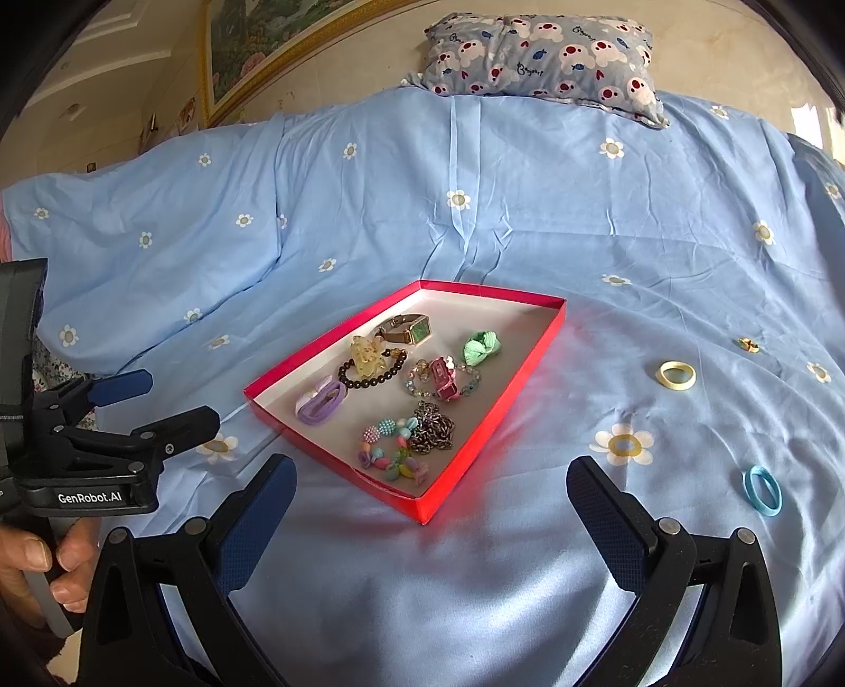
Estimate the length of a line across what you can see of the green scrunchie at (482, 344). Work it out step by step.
Real size ≈ 3.8 cm
Edge pixels: (463, 357), (496, 336)
Apparent size = √((496 - 463)² + (357 - 336)²) = 39 px
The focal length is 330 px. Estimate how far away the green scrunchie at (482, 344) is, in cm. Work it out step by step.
Depth = focal length × real size / apparent size = 330 × 3.8 / 39 = 32.2 cm
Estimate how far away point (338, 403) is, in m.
0.269
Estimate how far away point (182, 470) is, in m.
0.186
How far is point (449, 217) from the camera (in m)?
0.565
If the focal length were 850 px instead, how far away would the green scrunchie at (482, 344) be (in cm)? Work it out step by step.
Depth = focal length × real size / apparent size = 850 × 3.8 / 39 = 82.8 cm
